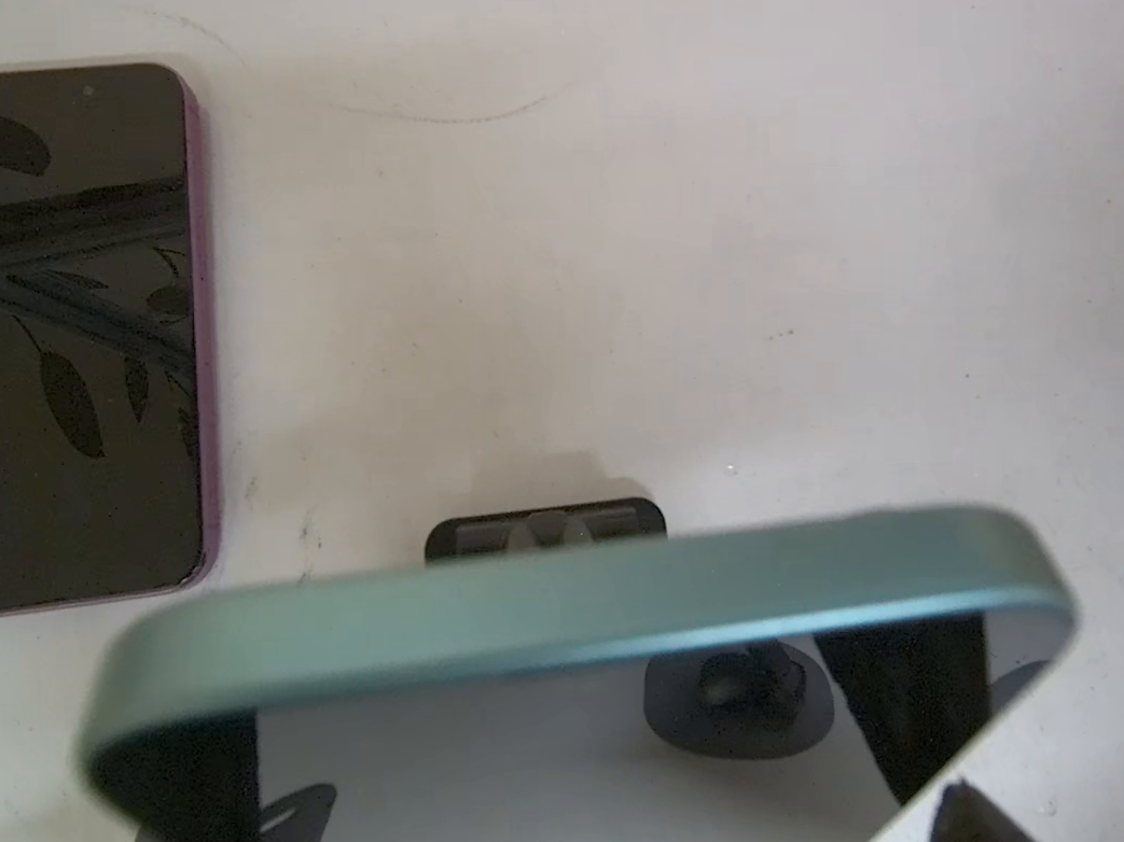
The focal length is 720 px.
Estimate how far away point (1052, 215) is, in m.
0.249
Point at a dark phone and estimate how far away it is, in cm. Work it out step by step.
Position in the image: (72, 415)
Endpoints: (56, 69), (75, 601)
Apparent size = √((75 - 56)² + (601 - 69)²) = 532 px
Actual size ≈ 14.7 cm
Distance from the camera = focal length · actual size / apparent size = 720 · 14.7 / 532 = 19.9 cm
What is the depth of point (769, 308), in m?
0.233
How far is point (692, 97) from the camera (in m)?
0.244
